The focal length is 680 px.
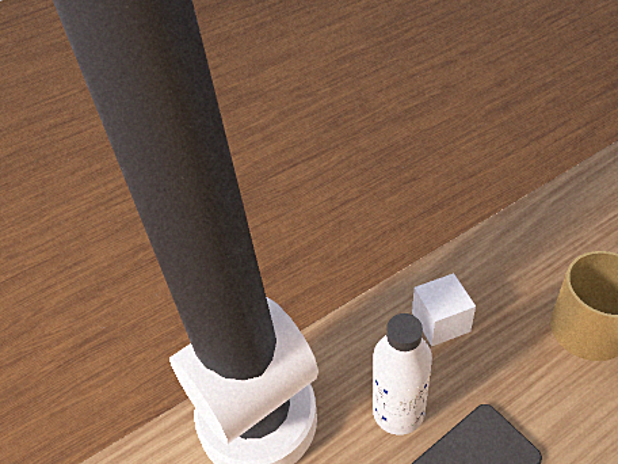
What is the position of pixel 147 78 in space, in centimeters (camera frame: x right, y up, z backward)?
(-8.4, 8.0, -35.6)

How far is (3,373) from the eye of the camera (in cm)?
145.3

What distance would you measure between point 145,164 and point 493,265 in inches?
20.03

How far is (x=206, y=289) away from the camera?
1.556ft

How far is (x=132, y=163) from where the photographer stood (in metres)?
0.401

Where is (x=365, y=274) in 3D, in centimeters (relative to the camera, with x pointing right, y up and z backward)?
(13.0, -9.8, -156.0)

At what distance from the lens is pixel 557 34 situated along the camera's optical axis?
2146mm

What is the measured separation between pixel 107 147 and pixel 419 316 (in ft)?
4.604

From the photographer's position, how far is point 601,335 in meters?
0.664

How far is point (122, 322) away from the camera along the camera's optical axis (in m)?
1.519

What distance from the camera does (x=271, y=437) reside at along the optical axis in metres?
0.632

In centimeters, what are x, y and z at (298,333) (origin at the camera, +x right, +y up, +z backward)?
(-0.9, -8.6, -57.9)

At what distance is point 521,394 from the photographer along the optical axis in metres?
0.680

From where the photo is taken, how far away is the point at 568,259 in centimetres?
78.8
